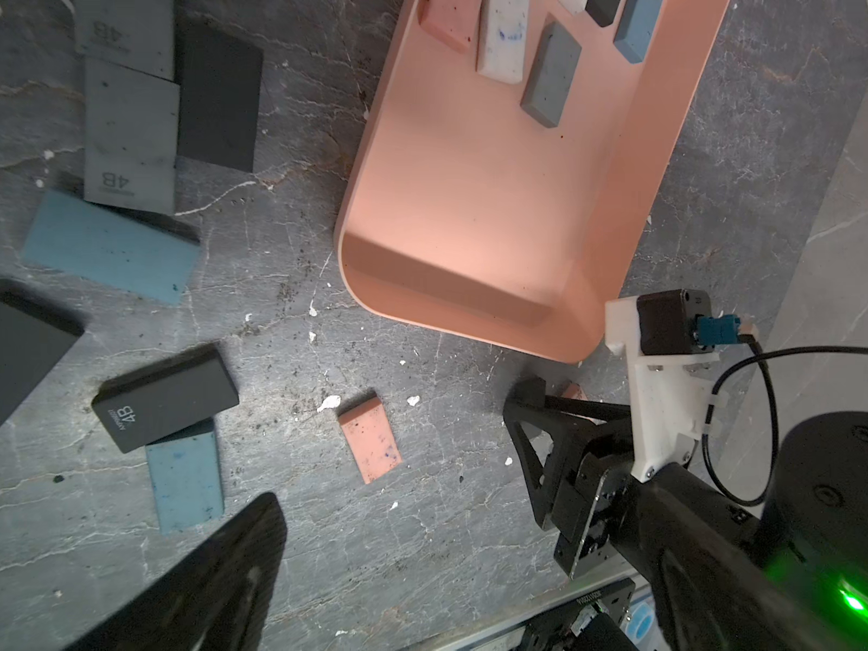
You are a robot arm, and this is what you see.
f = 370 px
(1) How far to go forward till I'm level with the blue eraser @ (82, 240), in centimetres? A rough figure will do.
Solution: about 6 cm
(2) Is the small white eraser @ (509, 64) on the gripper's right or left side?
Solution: right
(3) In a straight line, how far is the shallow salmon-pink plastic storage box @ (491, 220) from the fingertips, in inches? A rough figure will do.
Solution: about 6 in
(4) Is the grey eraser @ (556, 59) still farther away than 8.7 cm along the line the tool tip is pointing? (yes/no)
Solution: yes
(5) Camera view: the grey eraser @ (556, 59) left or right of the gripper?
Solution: right
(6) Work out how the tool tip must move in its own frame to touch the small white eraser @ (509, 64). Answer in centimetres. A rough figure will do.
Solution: 2 cm right, 11 cm up, 16 cm forward
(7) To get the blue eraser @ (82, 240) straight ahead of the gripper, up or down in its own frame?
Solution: up
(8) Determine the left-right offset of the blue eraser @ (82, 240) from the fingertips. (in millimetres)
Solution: 133 mm left
